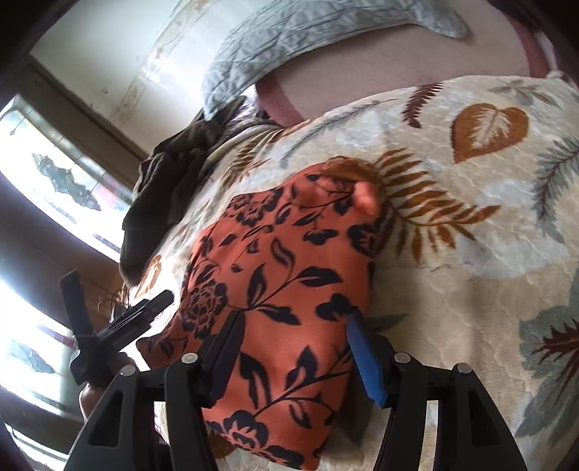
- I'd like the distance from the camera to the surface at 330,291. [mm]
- approximately 155 mm
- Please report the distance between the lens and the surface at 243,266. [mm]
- approximately 207 mm
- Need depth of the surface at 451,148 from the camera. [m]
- approximately 0.191 m
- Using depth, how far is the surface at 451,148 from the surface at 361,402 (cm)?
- approximately 27.9 cm
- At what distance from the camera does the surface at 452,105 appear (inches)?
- approximately 8.4 in
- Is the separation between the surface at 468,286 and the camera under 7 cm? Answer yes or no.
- no
